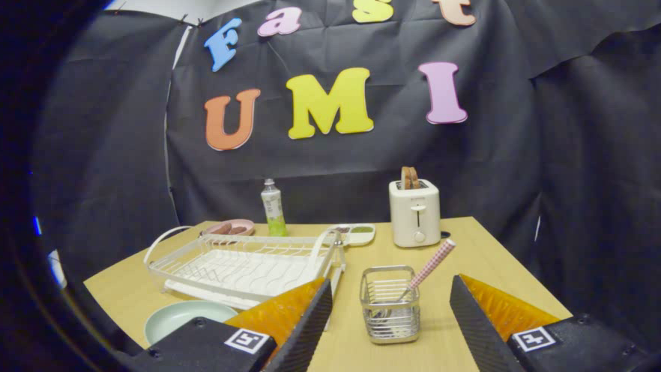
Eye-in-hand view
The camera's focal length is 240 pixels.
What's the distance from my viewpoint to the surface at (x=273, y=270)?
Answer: Around 52.4 centimetres
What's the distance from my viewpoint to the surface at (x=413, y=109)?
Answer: Around 84.2 centimetres
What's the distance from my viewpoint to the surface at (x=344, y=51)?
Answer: Around 88.3 centimetres
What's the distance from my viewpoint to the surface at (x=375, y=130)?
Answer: Around 89.7 centimetres
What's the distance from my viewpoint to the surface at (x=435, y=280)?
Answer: Around 41.1 centimetres
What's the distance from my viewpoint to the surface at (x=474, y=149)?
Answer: Around 79.3 centimetres
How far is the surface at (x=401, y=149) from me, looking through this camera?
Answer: Around 87.8 centimetres
